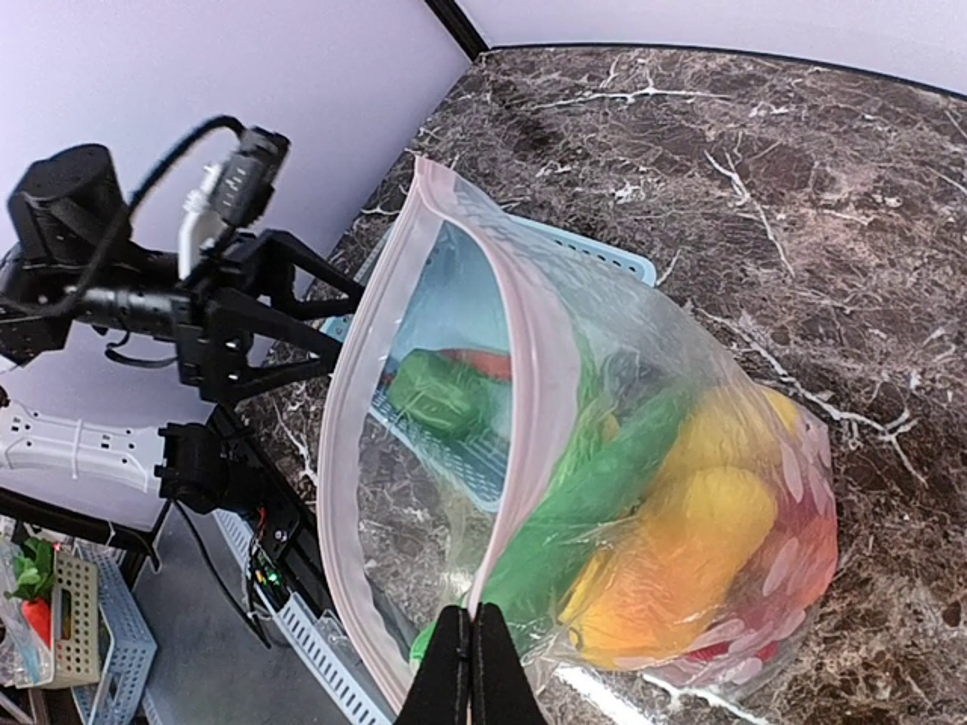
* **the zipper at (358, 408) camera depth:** 172 mm
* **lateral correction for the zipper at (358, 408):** Left
